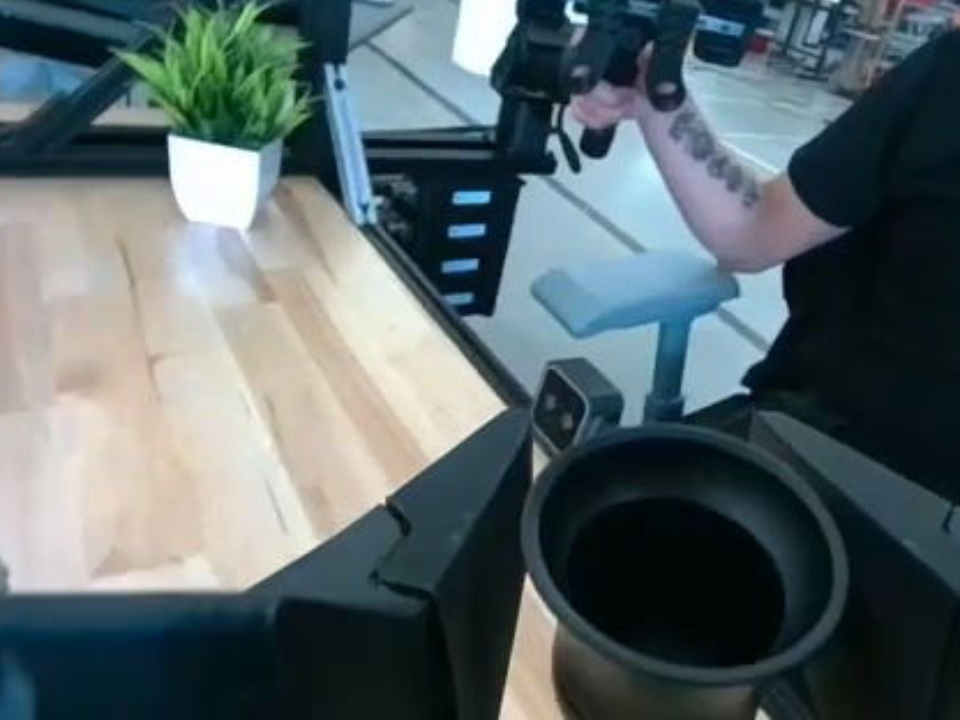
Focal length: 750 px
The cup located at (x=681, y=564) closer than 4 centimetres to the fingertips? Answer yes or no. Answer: yes
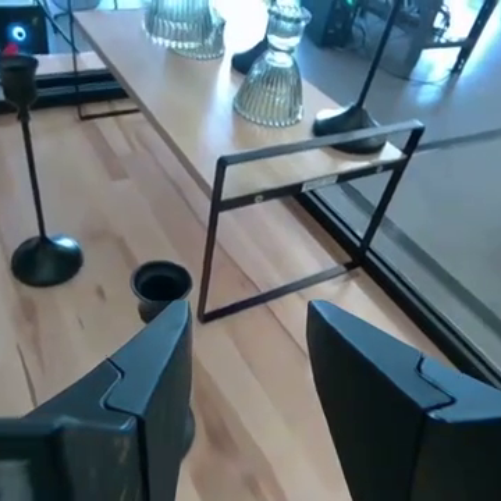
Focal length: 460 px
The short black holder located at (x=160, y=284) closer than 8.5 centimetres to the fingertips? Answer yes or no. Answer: no
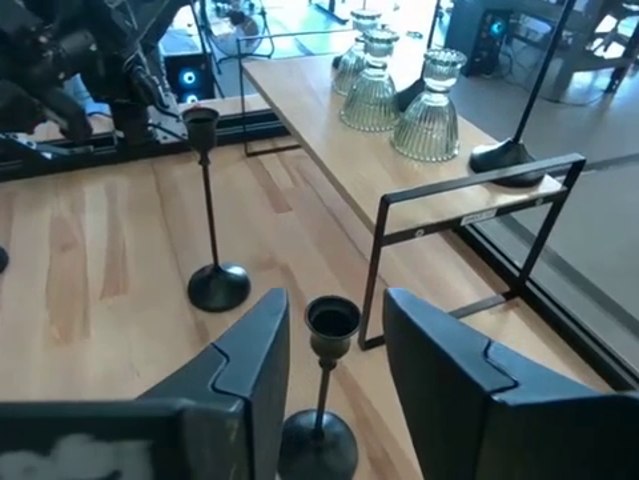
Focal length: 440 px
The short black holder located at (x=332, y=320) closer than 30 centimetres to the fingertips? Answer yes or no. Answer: yes
